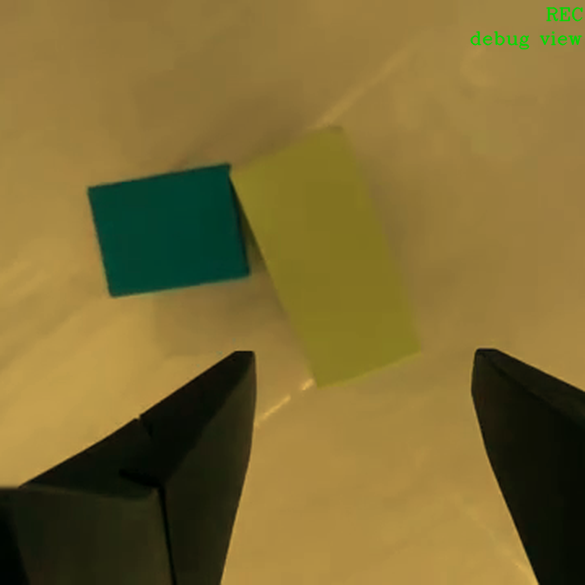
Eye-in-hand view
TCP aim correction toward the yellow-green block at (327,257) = Left 10 mm, up 18 mm.
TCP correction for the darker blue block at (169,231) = Left 50 mm, up 23 mm.
